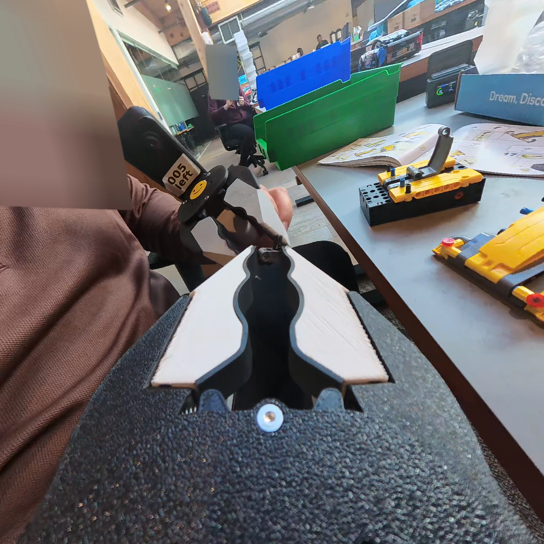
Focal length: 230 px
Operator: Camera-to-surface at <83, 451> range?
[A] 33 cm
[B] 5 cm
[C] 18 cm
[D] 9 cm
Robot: B
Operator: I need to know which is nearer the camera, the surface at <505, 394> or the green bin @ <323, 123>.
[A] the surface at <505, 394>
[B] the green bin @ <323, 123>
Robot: A
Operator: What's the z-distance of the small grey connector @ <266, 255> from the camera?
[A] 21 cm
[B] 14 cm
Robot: B
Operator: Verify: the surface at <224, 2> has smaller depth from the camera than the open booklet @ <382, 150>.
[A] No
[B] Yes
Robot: A
